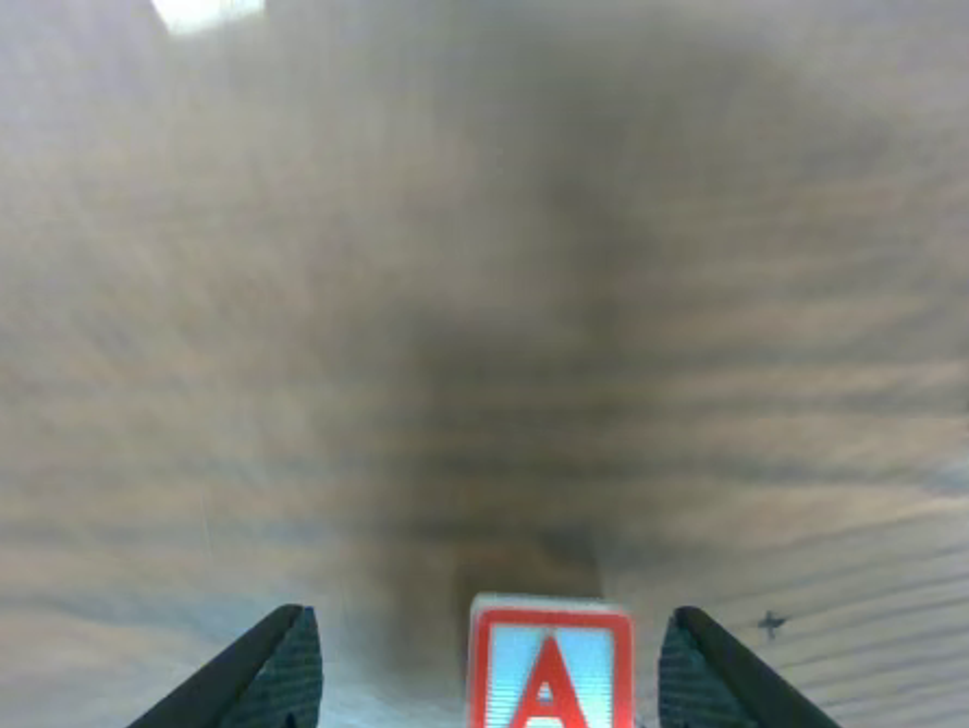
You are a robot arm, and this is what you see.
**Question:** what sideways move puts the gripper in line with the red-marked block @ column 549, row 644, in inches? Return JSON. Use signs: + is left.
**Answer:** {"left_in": -0.5}

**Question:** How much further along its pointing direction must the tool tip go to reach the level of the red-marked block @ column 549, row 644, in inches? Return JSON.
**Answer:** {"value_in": 1.0}

